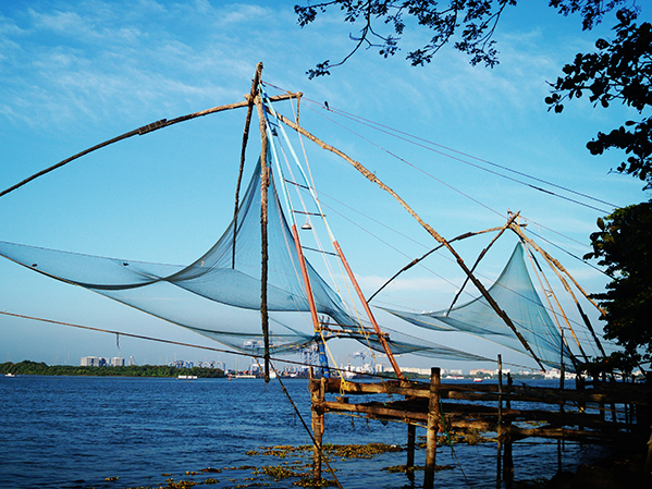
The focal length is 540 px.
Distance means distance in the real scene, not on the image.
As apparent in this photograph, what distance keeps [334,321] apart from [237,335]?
5.35 feet

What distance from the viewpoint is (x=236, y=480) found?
11.2 m

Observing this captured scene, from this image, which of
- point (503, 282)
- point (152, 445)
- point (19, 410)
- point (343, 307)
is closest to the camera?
point (343, 307)

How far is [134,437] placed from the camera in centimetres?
2039

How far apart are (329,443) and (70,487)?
838 centimetres

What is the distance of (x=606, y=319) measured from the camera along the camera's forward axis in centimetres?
961

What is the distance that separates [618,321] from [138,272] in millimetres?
7971

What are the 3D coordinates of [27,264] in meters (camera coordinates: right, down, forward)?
(-4.00, 0.26, 7.02)

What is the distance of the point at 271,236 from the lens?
9.09 meters

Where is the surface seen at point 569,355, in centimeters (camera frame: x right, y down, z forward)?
(498, 228, 1155)

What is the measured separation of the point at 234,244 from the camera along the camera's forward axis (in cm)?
882

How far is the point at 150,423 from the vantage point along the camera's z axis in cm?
2642

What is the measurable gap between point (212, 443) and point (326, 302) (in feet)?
39.4

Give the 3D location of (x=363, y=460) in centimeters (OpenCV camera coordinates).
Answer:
(92, 547, 1388)

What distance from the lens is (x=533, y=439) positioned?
866 inches

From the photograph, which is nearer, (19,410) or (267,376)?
(267,376)

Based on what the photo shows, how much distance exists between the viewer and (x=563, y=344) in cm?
1141

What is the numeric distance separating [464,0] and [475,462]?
40.0ft

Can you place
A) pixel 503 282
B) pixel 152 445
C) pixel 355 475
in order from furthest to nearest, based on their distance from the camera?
pixel 152 445 > pixel 503 282 > pixel 355 475

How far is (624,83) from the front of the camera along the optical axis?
5687 mm

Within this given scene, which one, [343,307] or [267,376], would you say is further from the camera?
[343,307]

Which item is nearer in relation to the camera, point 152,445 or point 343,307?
point 343,307

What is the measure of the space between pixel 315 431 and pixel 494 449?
10722mm
